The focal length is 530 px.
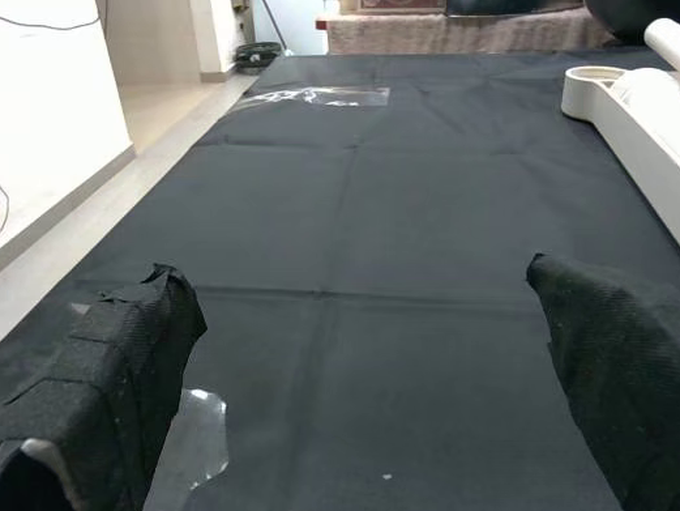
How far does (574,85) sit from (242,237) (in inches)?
12.77

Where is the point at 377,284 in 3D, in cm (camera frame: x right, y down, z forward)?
(2.0, 1.5, 27.3)

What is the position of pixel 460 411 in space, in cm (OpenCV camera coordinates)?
(4.5, 5.8, 20.4)

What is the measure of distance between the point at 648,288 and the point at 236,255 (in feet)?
0.805

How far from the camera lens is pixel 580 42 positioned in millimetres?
930

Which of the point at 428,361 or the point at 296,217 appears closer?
the point at 428,361

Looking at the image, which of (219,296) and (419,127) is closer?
(219,296)

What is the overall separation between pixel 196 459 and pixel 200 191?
222mm

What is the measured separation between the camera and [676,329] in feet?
0.228

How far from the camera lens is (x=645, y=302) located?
0.075m

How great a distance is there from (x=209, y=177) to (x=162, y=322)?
0.323 metres

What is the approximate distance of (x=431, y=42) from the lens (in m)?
0.969

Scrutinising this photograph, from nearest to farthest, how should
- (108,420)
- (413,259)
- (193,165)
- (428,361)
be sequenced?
(108,420) < (428,361) < (413,259) < (193,165)

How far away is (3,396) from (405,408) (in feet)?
0.562

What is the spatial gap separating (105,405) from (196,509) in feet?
0.416

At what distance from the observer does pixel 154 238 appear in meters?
0.324

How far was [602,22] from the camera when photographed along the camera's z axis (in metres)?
0.757

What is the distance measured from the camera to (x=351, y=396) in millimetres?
211

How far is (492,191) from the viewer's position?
1.169ft

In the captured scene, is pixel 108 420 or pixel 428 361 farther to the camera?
pixel 428 361

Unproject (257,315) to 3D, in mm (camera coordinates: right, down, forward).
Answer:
(-38, 29, 254)

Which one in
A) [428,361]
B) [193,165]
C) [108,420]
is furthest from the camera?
[193,165]

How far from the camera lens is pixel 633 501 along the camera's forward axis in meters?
0.075
